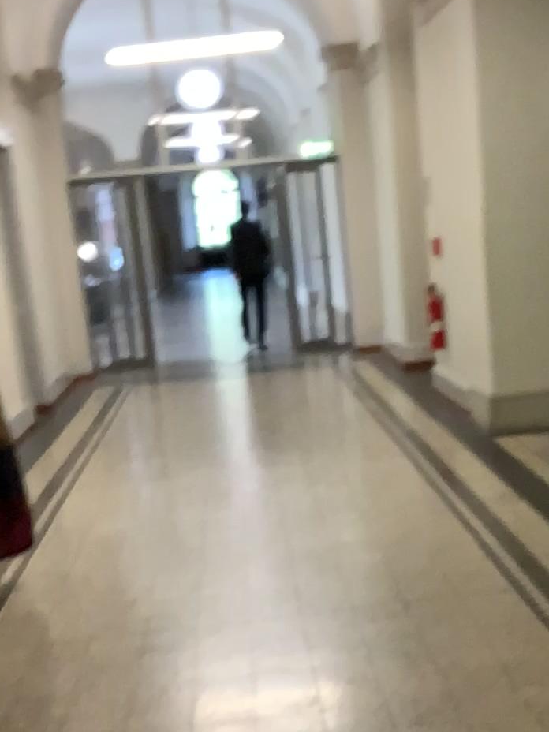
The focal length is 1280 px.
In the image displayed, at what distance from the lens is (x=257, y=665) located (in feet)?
14.1

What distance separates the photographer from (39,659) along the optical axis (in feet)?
15.2

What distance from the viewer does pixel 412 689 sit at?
155 inches

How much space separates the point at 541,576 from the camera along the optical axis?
4872 millimetres
